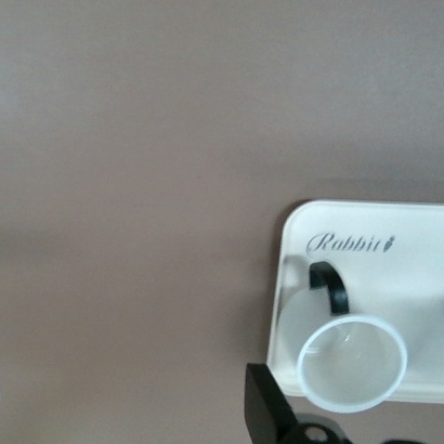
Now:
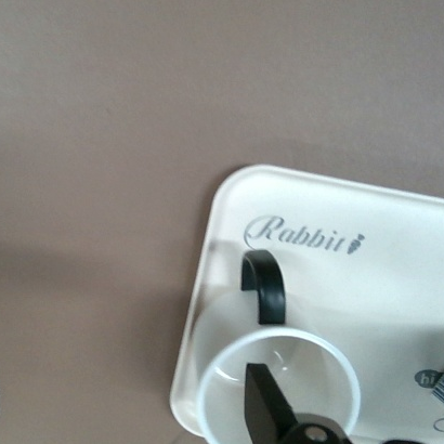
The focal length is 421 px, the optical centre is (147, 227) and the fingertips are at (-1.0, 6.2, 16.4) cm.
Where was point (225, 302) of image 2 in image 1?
[300, 299]
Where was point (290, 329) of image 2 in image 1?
[353, 316]
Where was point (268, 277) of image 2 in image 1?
[332, 282]
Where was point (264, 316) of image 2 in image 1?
[334, 310]
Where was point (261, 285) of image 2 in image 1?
[329, 289]
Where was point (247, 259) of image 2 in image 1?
[313, 270]
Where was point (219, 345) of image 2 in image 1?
[304, 332]
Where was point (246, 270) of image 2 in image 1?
[313, 277]
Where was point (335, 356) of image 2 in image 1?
[384, 330]
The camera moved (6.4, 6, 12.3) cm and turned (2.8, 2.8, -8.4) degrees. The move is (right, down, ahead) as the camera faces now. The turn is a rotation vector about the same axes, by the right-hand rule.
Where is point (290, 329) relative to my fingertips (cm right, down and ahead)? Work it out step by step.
In image 1: (353, 316)
Lens distortion: small, but the parallax is too slight for a reliable depth
Depth by eye ≈ 23.4 cm
Right of the camera = (x - centre x) * depth / focal length = (290 - 147) * 23.4 / 421 = 7.9 cm
Down from the camera = (y - centre y) * depth / focal length = (329 - 227) * 23.4 / 421 = 5.7 cm
From the fingertips = (right, down, depth) - fingertips = (7.9, 5.7, 23.4) - (-1.0, 6.2, 16.4) = (8.9, -0.5, 7.0) cm
Between the fingers? no
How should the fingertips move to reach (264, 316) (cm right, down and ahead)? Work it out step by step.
In image 1: (334, 310)
Lens distortion: small
With the camera's turn undone = (334, 310) rotated by (-2.8, -2.8, 8.4) degrees = (297, 355)
Parallax in y = 355 - 316 = 39 px
Pixels from centre = 355 - 227 = 128 px
Depth = (focal length * move down - pixels from centre * move ahead) / parallax = (421 * 6 - 128 * 12.3) / 39 = (2526 - 1574.4) / 39 = 951.6 / 39 = 24.4 cm
Right of the camera = (x - centre x) * depth / focal length = (264 - 147) * 24.4 / 421 = 6.8 cm
Down from the camera = (y - centre y) * depth / focal length = (316 - 227) * 24.4 / 421 = 5.2 cm
From the fingertips = (right, down, depth) - fingertips = (6.8, 5.2, 24.4) - (-1.0, 6.2, 16.4) = (7.8, -1.0, 8.0) cm
Between the fingers? no
